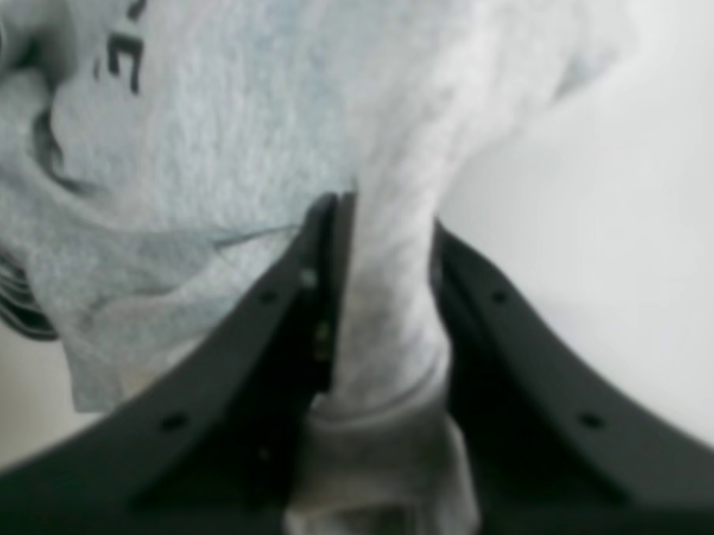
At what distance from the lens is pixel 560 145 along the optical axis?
121 millimetres

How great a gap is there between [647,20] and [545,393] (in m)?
0.098

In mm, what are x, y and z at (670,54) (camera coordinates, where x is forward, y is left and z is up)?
(104, -73, 50)

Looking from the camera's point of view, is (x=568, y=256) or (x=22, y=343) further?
(x=22, y=343)

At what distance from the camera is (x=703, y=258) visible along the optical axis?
0.348 ft

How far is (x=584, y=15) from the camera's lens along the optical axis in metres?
0.104

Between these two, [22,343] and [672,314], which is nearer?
[672,314]

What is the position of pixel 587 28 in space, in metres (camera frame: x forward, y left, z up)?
(0.105, -0.054, 0.056)

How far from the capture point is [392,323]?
8.9cm

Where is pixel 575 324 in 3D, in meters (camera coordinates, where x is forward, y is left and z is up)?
(0.124, -0.059, -0.015)

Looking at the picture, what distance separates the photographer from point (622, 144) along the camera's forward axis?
11.3cm

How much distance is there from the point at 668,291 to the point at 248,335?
100mm

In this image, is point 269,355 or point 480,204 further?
point 480,204

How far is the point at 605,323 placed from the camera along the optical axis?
120 mm

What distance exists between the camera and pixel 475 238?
0.139 metres

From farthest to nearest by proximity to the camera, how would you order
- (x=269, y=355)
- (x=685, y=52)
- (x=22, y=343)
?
(x=22, y=343) → (x=685, y=52) → (x=269, y=355)

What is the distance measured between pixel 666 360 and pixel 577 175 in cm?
5.1

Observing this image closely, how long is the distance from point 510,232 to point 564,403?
80mm

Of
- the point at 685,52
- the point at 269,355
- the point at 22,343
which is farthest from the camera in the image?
the point at 22,343

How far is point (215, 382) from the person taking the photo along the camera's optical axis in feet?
0.216

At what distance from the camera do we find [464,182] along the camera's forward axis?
5.47 inches
